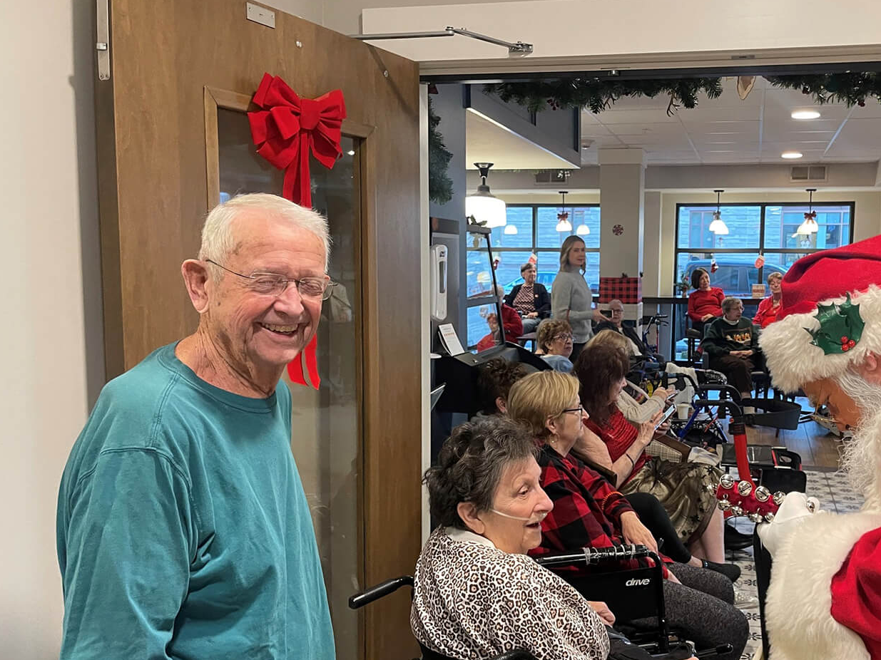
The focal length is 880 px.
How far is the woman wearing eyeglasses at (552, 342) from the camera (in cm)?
523.4
